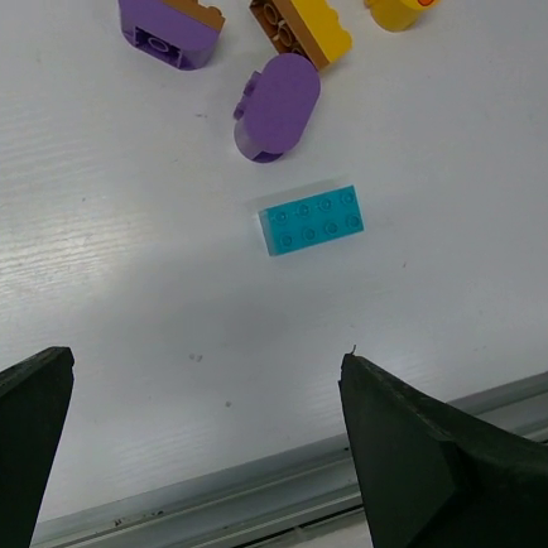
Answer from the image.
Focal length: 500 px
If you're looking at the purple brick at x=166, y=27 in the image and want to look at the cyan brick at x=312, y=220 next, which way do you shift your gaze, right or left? right
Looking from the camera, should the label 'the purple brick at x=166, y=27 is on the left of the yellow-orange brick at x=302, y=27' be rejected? no
